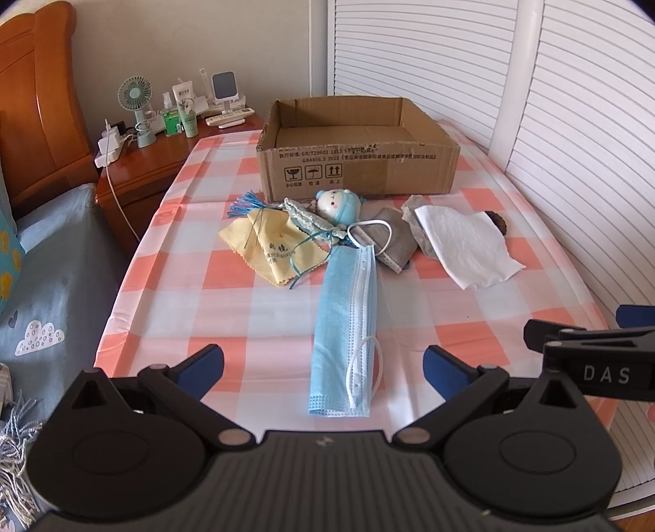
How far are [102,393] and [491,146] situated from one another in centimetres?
65.2

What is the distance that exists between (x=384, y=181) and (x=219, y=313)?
0.829 feet

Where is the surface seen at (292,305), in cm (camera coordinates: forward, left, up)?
(28.1, 3.0, -2.8)

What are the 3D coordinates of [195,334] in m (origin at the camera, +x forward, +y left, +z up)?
(0.258, 0.119, -0.054)

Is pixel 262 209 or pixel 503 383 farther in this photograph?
pixel 262 209

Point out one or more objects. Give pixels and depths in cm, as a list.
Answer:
- white tissue (467, 250): 29.6 cm
- yellow cloth (270, 245): 30.7 cm
- blue face mask (347, 327): 23.4 cm
- empty cardboard box (360, 164): 35.0 cm
- grey mask (401, 236): 31.8 cm
- small doll (340, 204): 31.9 cm

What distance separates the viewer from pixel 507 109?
0.426m

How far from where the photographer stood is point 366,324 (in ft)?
0.757

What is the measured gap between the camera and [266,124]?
400mm

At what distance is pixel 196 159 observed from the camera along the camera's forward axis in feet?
1.612

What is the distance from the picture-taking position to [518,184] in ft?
1.579

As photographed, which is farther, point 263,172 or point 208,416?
point 263,172

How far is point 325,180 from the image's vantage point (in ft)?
1.189

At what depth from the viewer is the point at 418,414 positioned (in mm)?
205

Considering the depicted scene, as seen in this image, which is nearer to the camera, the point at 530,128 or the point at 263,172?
the point at 263,172

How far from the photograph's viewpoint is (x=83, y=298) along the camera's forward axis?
0.427 metres

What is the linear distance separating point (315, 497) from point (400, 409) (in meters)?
0.187

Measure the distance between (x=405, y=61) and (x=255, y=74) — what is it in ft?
1.795
